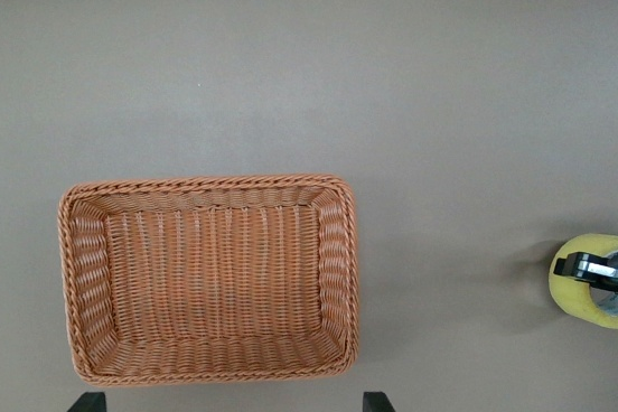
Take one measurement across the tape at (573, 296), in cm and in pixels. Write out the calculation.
True span ≈ 10.8 cm
Edge pixels: (582, 235), (582, 319)
Span in the image = 319 − 235 = 84 px
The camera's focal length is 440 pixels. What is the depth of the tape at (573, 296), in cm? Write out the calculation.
Depth = focal length × true span ÷ span in the image = 440 × 10.8 ÷ 84 = 56.6 cm
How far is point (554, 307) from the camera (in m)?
0.591
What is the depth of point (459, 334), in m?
0.590
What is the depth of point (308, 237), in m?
0.566
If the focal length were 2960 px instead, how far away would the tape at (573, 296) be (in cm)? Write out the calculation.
Depth = focal length × true span ÷ span in the image = 2960 × 10.8 ÷ 84 = 380.6 cm
